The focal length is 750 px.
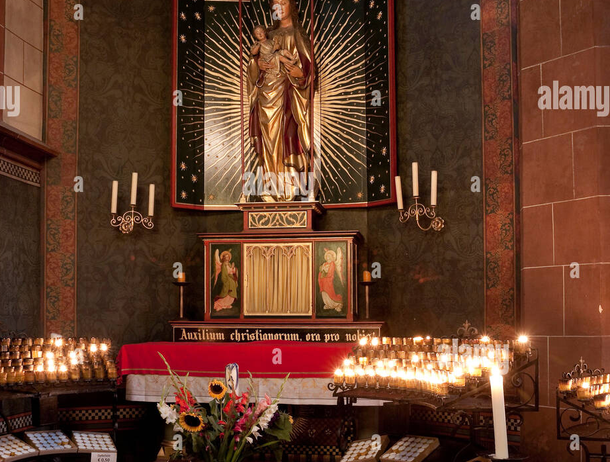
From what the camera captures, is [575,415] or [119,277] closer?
[575,415]

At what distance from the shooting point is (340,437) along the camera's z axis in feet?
22.2

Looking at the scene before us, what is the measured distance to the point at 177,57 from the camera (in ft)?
33.3

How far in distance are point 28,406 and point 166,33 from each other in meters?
5.16

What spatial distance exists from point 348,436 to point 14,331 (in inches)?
155

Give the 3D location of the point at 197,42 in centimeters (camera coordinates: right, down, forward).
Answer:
(-150, -262, 1042)

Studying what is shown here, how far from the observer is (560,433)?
20.3 ft

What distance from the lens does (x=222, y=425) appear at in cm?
464

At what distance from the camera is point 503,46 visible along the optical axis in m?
8.66

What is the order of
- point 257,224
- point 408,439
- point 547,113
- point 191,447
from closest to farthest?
1. point 191,447
2. point 408,439
3. point 547,113
4. point 257,224

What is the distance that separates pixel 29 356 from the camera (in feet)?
21.6

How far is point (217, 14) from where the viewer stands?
10.5 meters

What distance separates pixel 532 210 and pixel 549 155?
22.3 inches

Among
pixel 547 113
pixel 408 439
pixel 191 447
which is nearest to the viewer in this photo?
pixel 191 447

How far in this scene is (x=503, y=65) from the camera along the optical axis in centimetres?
863

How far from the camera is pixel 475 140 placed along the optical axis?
8.85 meters

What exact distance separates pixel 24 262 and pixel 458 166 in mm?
5272

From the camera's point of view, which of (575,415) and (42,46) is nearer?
(575,415)

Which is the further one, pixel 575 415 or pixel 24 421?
pixel 24 421

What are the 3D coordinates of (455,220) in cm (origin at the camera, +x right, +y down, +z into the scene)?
(177, -13, 898)

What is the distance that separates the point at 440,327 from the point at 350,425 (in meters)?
1.89

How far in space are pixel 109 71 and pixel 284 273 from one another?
3524 mm

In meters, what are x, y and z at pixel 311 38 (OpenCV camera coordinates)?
(0.09, -2.65, 10.36)
